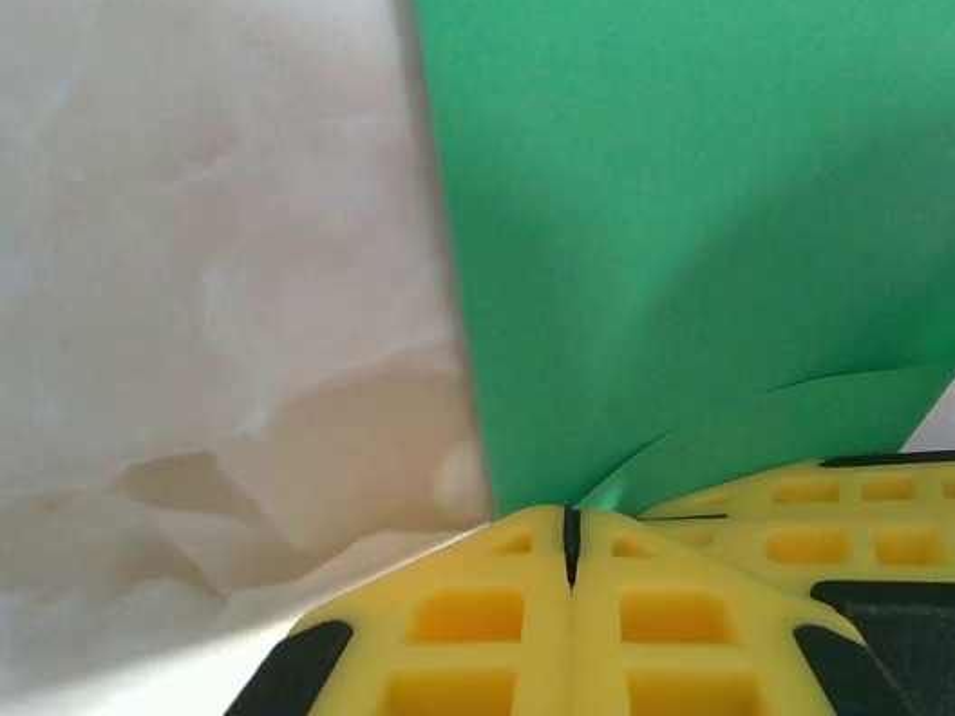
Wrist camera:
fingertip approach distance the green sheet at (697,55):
2.9 centimetres
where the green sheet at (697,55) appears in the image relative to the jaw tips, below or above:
Above
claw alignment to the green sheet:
Right by 1.6 centimetres; up by 5.8 centimetres
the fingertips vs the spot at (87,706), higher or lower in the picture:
Higher
